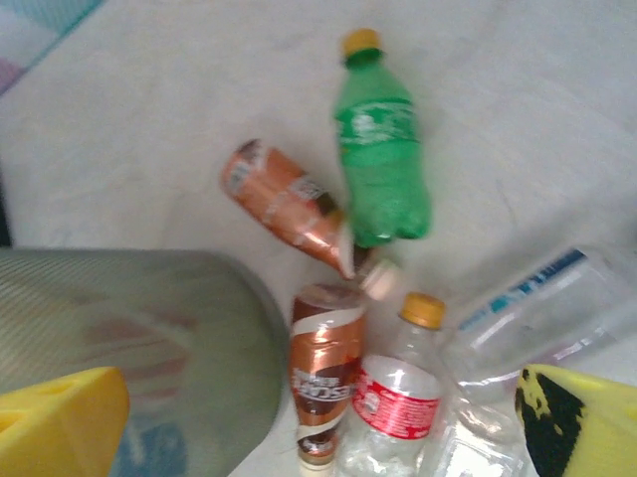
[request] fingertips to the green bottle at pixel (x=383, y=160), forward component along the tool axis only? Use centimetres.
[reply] Something like 19.6cm.
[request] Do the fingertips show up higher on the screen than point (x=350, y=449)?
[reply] Yes.
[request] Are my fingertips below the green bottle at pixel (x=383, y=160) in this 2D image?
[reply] Yes.
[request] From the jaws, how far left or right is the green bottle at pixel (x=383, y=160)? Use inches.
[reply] Just about 1.8in right.
